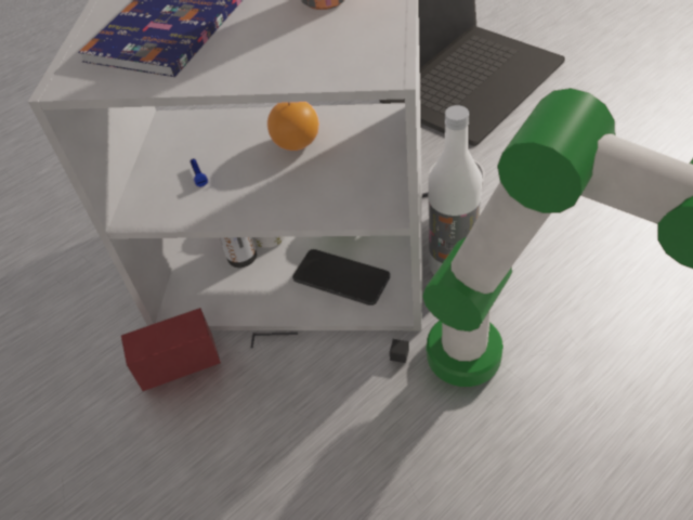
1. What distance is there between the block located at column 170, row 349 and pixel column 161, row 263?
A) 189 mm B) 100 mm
A) 189 mm
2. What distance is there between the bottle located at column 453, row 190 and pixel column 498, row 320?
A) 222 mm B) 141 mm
A) 222 mm
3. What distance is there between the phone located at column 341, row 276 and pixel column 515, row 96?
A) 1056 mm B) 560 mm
B) 560 mm
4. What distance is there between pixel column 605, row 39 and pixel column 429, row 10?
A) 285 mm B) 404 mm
B) 404 mm
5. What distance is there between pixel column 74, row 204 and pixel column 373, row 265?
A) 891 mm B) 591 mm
B) 591 mm
